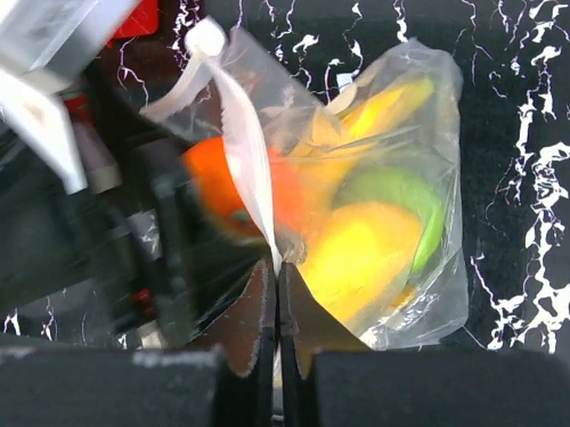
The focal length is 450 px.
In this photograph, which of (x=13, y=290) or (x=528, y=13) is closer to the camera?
(x=13, y=290)

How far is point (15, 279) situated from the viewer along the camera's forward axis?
0.156 metres

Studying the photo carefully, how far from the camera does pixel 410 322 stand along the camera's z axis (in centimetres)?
33.9

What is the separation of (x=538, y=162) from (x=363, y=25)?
0.178m

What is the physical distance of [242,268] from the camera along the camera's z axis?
185mm

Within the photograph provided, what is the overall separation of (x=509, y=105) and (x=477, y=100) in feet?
0.080

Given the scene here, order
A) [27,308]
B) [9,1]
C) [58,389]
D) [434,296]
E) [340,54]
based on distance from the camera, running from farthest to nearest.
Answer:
[27,308] → [340,54] → [434,296] → [9,1] → [58,389]

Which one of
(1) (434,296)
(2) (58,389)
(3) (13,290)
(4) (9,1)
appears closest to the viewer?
(2) (58,389)

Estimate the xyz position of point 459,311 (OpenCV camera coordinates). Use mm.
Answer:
(138, 77, 351)

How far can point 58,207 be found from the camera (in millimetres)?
156

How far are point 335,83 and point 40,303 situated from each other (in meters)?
0.338

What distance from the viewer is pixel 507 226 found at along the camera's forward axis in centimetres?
35.0

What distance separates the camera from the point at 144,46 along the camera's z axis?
15.82 inches

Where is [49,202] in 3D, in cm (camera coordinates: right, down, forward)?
(-8.3, -0.4, 15.6)

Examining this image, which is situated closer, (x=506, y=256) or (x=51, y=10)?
(x=51, y=10)

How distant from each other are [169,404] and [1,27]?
0.117 m

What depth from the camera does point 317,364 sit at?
35 mm

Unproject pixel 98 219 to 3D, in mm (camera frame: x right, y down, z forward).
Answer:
(-65, 2, 154)

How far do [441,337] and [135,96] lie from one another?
1.096ft

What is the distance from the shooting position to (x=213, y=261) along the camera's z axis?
173 millimetres

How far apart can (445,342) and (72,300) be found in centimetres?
33.1

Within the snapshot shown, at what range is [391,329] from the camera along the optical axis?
33.8cm
